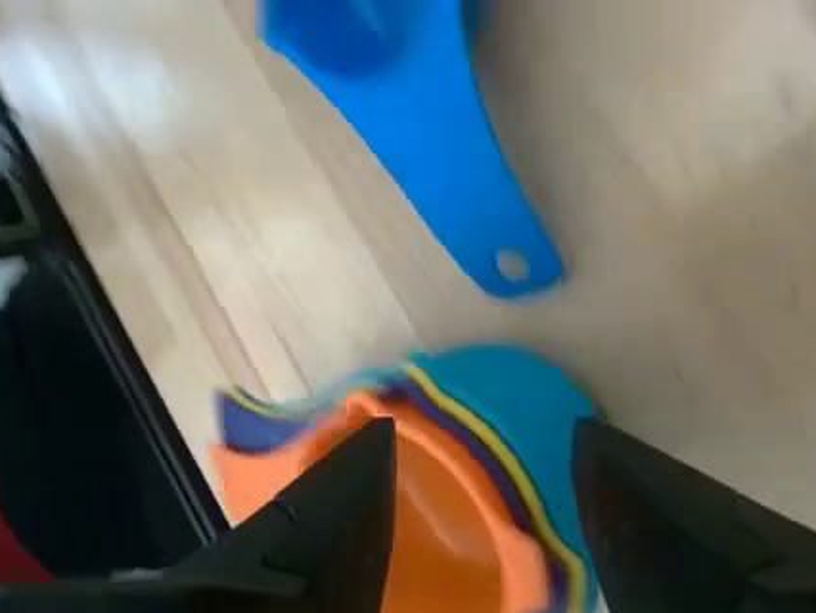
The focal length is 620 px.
For a straight-on approach to the handle @ 458,182, shift the end effector 0.6 cm left and 3.6 cm up.
Looking down the gripper's axis, the fingertips are behind the handle @ 458,182 by 8.2 cm.
